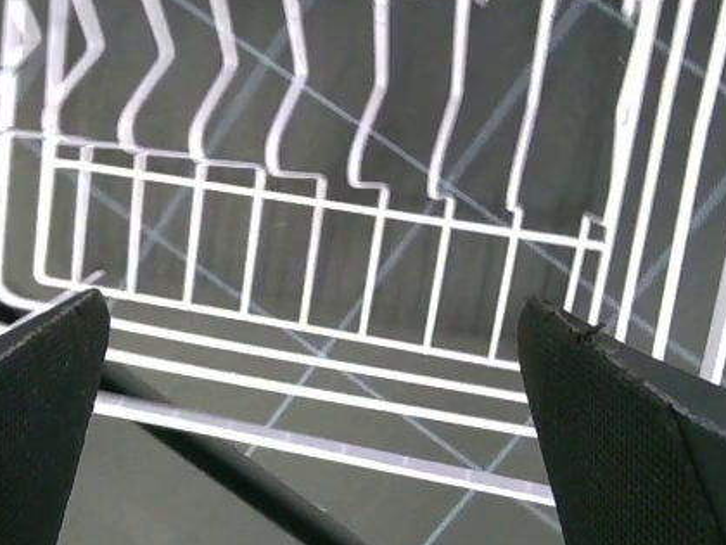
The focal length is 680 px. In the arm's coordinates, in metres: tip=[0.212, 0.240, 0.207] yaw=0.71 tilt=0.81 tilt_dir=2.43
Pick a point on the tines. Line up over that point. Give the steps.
Tines: pixel (6, 206)
Where the gripper would land: (379, 238)
Error right in the image ~ -0.205 m
Error up in the image ~ 0.013 m
Image right, in the arm's axes = (cos(yaw), sin(yaw)) = (cos(0.71), sin(0.71)) = (0.758, 0.652)
Image up, in the arm's axes = (-sin(yaw), cos(yaw)) = (-0.652, 0.758)
Move = error right * image right + error up * image up = -0.205 * (0.758, 0.652) + 0.013 * (-0.652, 0.758) = (-0.164, -0.124) m
Target = tip + move = (0.212, 0.240) + (-0.164, -0.124) = (0.048, 0.116) m
Length of the move = sqrt((-0.164)**2 + (-0.124)**2) = 0.206 m
Lined up already (within 0.02 m)? 0.206 >= 0.02, so no
